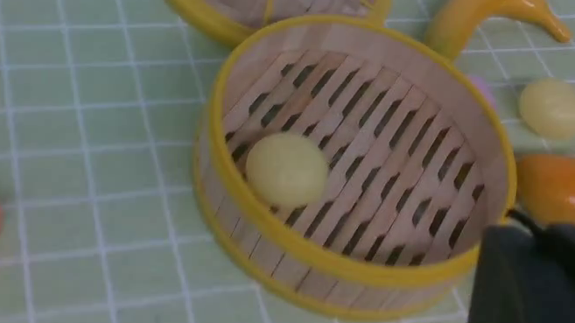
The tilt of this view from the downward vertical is 39°.
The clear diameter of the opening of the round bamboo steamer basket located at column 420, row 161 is 21 cm.
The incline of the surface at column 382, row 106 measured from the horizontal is 1°.
